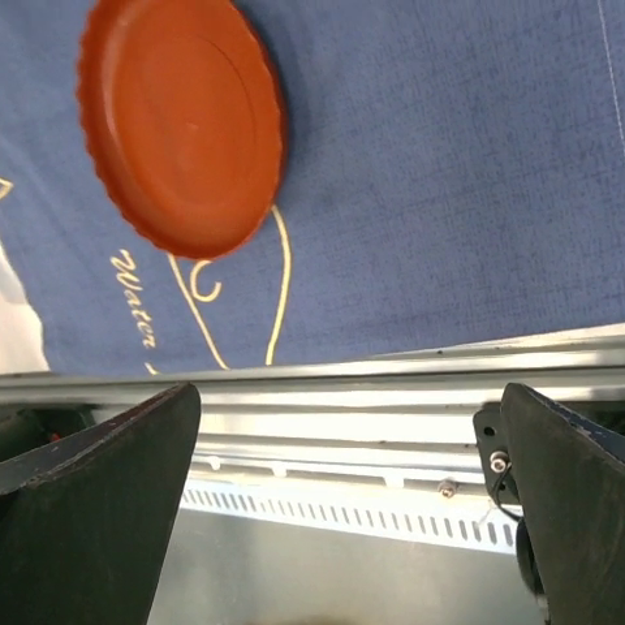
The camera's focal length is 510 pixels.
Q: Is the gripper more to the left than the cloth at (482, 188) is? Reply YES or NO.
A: YES.
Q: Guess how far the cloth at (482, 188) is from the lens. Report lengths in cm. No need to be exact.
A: Somewhere near 27 centimeters.
